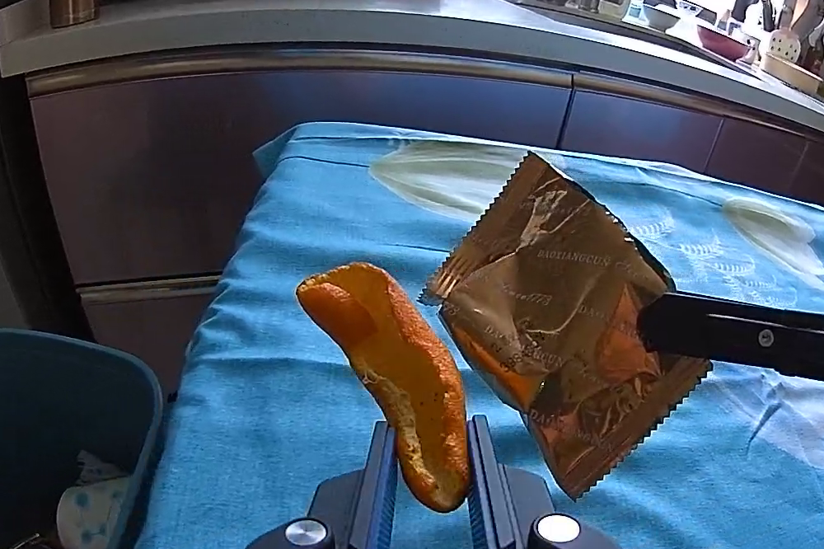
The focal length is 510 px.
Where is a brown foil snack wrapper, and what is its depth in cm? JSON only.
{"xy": [553, 314], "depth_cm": 16.9}
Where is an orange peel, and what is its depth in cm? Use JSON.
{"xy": [397, 365], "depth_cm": 13.3}
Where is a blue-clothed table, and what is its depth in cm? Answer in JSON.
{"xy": [709, 513], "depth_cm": 18.3}
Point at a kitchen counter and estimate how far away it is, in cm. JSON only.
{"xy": [339, 26], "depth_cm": 50.6}
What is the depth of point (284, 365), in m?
0.210
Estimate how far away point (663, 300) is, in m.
0.146
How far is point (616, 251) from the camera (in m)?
0.163
